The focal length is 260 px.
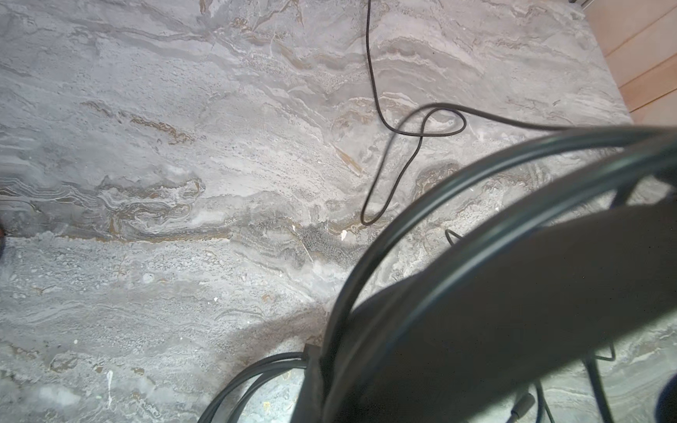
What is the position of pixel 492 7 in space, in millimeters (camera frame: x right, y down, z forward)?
(285, -354, 513)

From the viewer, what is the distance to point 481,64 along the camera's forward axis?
46.7 centimetres

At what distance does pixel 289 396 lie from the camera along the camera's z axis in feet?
0.871

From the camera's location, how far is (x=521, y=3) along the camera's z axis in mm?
539

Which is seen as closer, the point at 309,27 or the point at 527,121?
the point at 309,27

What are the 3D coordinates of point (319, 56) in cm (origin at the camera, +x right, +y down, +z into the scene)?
(-3.0, -20.8, 38.6)

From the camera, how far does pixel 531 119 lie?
0.463 metres

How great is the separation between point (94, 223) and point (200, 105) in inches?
6.60

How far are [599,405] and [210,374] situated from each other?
492 mm

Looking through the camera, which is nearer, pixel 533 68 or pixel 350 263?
pixel 350 263

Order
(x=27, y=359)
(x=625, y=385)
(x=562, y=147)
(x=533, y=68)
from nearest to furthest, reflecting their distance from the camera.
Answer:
(x=562, y=147) → (x=27, y=359) → (x=625, y=385) → (x=533, y=68)

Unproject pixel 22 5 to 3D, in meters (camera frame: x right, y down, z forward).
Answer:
(-0.371, -0.226, 0.300)

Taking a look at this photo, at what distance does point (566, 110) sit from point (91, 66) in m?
0.721

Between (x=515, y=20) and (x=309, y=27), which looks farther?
(x=515, y=20)

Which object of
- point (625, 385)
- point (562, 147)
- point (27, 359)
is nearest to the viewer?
point (562, 147)

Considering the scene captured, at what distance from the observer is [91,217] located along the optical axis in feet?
0.860

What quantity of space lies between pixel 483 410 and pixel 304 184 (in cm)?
30.1

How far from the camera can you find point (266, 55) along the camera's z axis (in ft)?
1.196

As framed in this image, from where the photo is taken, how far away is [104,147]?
283 mm

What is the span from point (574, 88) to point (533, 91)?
10.2 cm

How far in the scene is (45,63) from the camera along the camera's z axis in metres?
0.290

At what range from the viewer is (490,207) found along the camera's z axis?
0.395 m

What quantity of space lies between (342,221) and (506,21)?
1.624 feet
